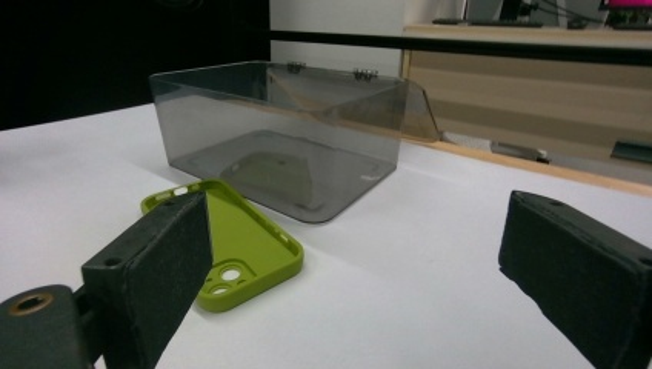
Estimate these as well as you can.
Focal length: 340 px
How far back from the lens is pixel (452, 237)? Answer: 26.7 centimeters
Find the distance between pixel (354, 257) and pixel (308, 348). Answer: 8.1 centimeters
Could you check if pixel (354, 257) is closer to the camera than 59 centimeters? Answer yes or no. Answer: yes
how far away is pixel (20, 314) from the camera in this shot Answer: 5.4 centimeters
